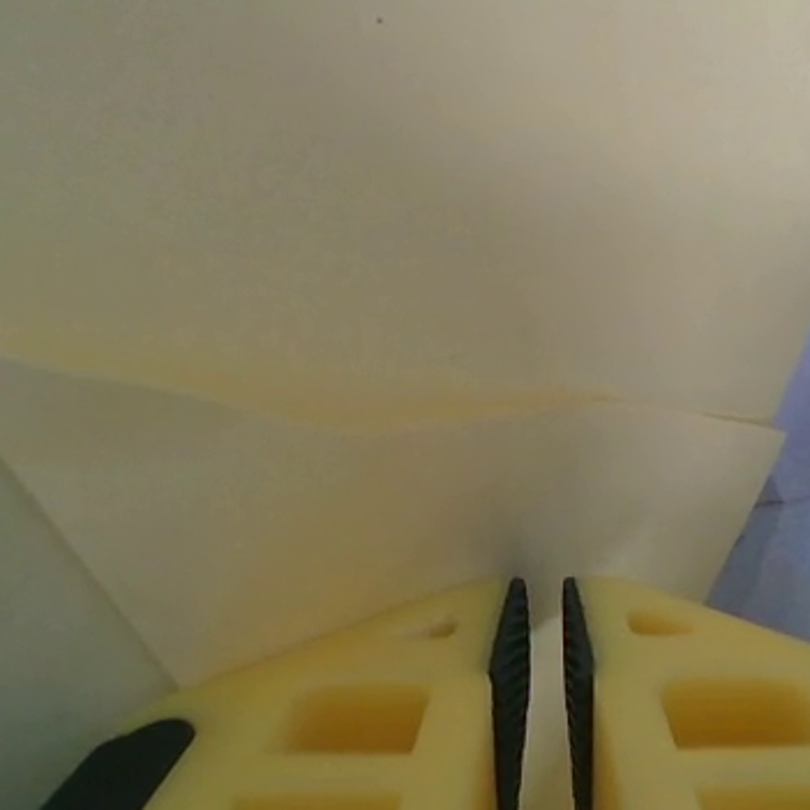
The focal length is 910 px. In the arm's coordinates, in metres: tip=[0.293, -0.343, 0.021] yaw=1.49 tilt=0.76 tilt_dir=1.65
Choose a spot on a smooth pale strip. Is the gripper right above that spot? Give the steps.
Smooth pale strip: at (342, 75)
Spot straight below the gripper: (525, 612)
Error right in the image ≈ -0.017 m
Error up in the image ≈ 0.057 m
Image right, in the arm's axes = (cos(yaw), sin(yaw)) = (cos(1.49), sin(1.49)) = (0.081, 0.997)
Image up, in the arm's axes = (-sin(yaw), cos(yaw)) = (-0.997, 0.081)
Move = error right × image right + error up × image up = -0.017 × (0.081, 0.997) + 0.057 × (-0.997, 0.081) = (-0.058, -0.012) m
Goal = tip + move = (0.293, -0.343) + (-0.058, -0.012) = (0.235, -0.355) m
Length of the move = √((-0.058)² + (-0.012)²) = 0.059 m
Lined up (within 0.02 m)? 0.059 ≥ 0.02, so no
